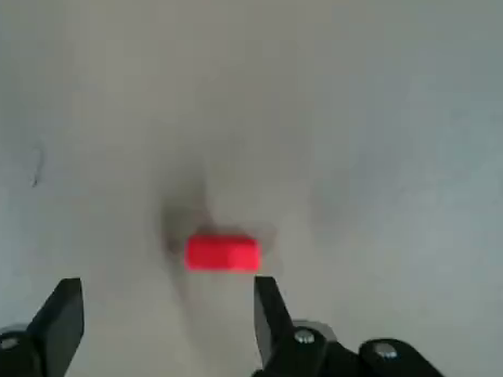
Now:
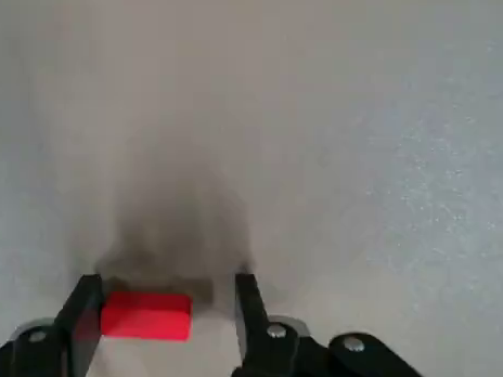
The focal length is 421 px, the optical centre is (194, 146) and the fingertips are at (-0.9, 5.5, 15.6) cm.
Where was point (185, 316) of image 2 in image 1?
[254, 254]
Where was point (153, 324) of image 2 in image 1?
[226, 260]
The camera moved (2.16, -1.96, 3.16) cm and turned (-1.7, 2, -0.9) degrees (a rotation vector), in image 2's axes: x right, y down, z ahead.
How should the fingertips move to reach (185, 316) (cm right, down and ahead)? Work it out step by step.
In image 1: (254, 254)
Lens distortion: small
With the camera's turn undone = (254, 254) rotated by (1.7, -2, 0.9) degrees = (237, 241)
Shift in y = 241 - 316 = -75 px
Pixels from centre = 241 - 146 = 95 px
Depth = (focal length * move down - pixels from centre * move ahead) / shift = (421 * (-1.96) - 95 * 3.16) / (-75) = (-825.16 - 300.2) / (-75) = -1125.36 / (-75) = 15.0 cm
Right of the camera = (x - centre x) * depth / focal length = (185 - 194) * 15.0 / 421 = -0.3 cm
Down from the camera = (y - centre y) * depth / focal length = (316 - 146) * 15.0 / 421 = 6.1 cm
From the fingertips = (right, down, depth) - fingertips = (-0.3, 6.1, 15.0) - (-0.9, 5.5, 15.6) = (0.6, 0.6, -0.6) cm
Between the fingers? yes
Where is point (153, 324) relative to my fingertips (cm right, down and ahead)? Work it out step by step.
In image 1: (226, 260)
Lens distortion: small
With the camera's turn undone = (226, 260) rotated by (1.7, -2, 0.9) degrees = (209, 247)
Shift in y = 247 - 324 = -77 px
Pixels from centre = 247 - 146 = 101 px
Depth = (focal length * move down - pixels from centre * move ahead) / shift = (421 * (-1.96) - 101 * 3.16) / (-77) = (-825.16 - 319.16) / (-77) = -1144.32 / (-77) = 14.9 cm
Right of the camera = (x - centre x) * depth / focal length = (153 - 194) * 14.9 / 421 = -1.5 cm
Down from the camera = (y - centre y) * depth / focal length = (324 - 146) * 14.9 / 421 = 6.3 cm
From the fingertips = (right, down, depth) - fingertips = (-1.5, 6.3, 14.9) - (-0.9, 5.5, 15.6) = (-0.6, 0.8, -0.7) cm
Between the fingers? yes
